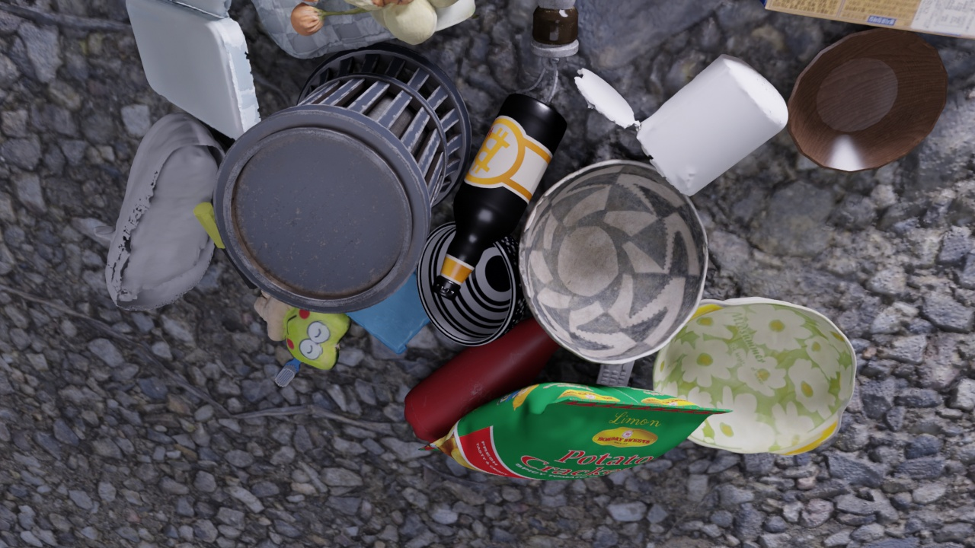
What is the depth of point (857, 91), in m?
0.551
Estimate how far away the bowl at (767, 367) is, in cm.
70.0
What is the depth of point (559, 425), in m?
0.646
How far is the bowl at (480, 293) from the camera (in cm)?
68.1
